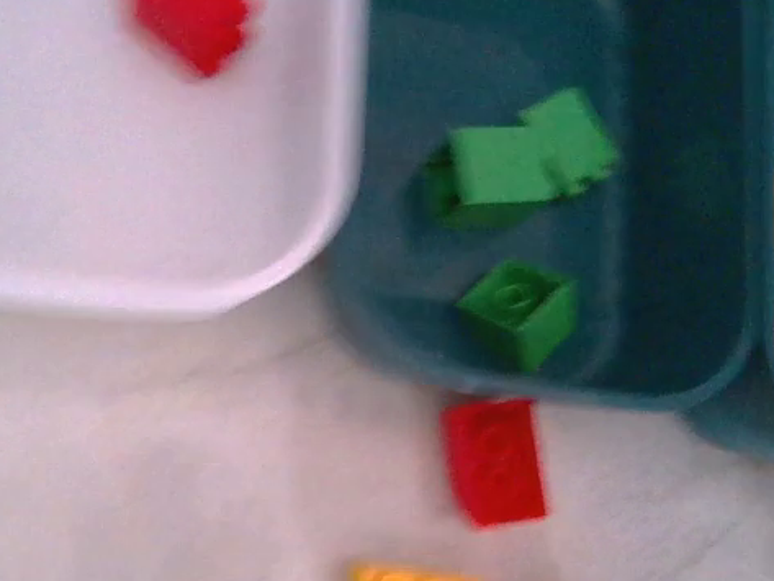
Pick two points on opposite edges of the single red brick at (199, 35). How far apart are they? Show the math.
Physical span ≈ 3.9 cm
Opposite edges: (148, 35), (247, 35)
Span in pixels = 247 − 148 = 99 px
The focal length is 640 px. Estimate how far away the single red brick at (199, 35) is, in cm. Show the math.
Distance = focal length × physical span ÷ span in pixels = 640 × 3.9 ÷ 99 = 25.2 cm
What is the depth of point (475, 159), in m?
0.250
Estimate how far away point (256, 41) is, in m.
0.272
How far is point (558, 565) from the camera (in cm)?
27.3
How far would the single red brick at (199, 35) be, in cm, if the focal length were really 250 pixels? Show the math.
Distance = focal length × physical span ÷ span in pixels = 250 × 3.9 ÷ 99 = 9.8 cm
